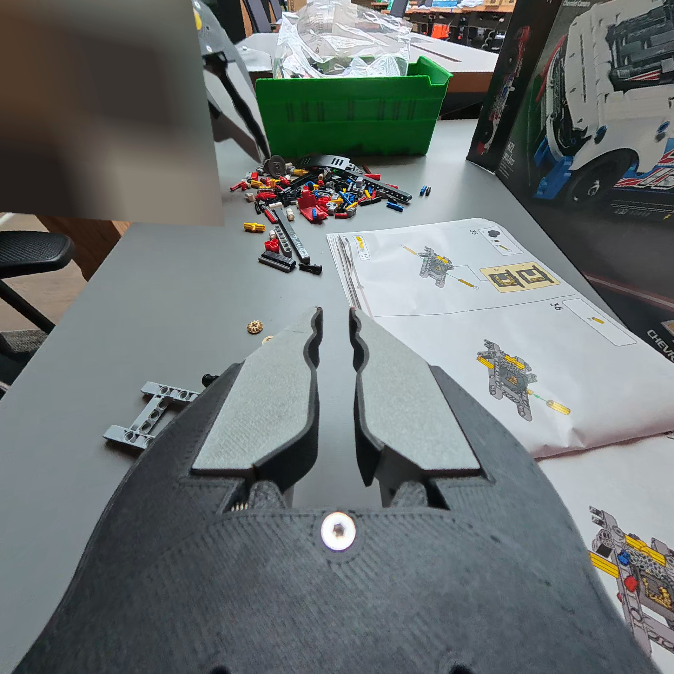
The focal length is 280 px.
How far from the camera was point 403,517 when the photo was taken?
0.169 feet

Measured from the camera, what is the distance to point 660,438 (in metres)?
0.17

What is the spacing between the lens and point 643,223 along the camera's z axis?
0.734 ft

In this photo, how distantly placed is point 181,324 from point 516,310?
284 millimetres

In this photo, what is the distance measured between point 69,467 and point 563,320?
0.36 meters

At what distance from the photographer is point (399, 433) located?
0.237 ft

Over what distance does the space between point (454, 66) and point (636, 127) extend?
1.909 feet

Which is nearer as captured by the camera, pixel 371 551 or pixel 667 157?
pixel 371 551

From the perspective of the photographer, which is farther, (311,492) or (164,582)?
(311,492)

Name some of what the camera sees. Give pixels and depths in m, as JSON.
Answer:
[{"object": "grey frame assembly", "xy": [153, 415], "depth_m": 0.185}, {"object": "open instruction booklet", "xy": [492, 328], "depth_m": 0.226}, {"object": "tan gear", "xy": [254, 326], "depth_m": 0.235}, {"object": "chair armrest", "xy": [33, 251], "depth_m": 0.342}, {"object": "green bin", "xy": [350, 113], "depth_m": 0.434}]

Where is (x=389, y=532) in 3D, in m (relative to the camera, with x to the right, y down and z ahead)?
(0.009, 0.034, 0.050)

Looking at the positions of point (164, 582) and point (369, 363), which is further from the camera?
point (369, 363)

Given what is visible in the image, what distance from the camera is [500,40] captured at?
2784 mm

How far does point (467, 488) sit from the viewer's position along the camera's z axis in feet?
0.20

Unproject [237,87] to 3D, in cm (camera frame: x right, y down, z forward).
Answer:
(-12.0, -30.0, 34.1)

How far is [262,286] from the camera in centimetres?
27.1

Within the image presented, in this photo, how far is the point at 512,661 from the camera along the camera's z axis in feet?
0.12

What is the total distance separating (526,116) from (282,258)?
36.3cm
